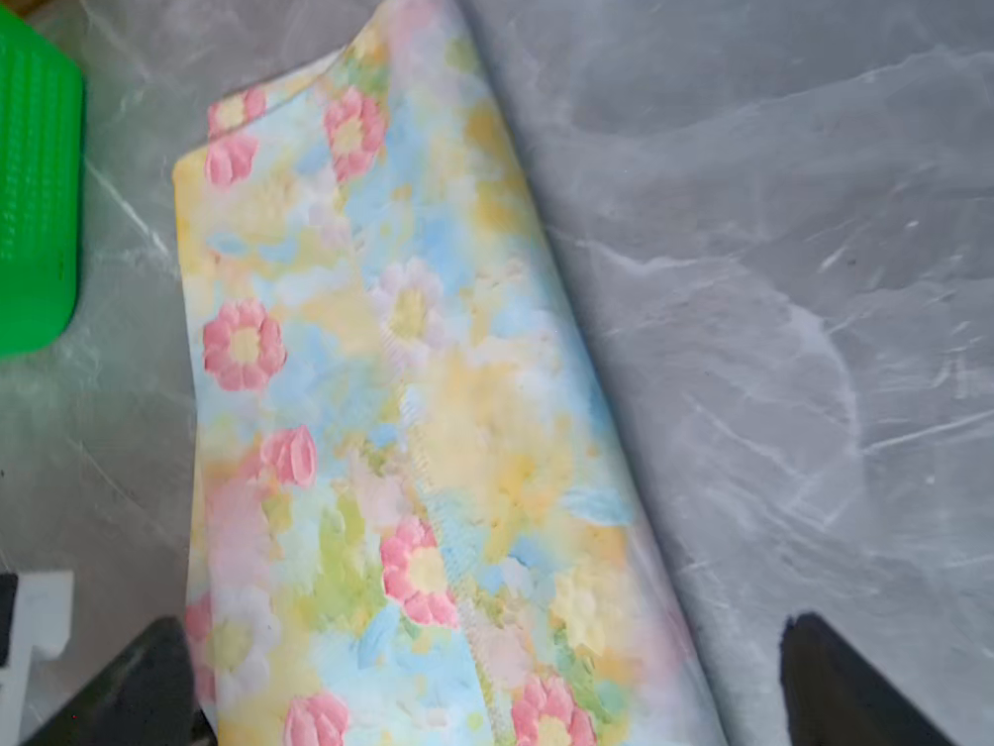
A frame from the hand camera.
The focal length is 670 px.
Tell me whether the skirt is left or right of the end effector.
Left.
Robot, how far forward along the tool axis is the skirt from your fingertips?
Around 7.0 inches.
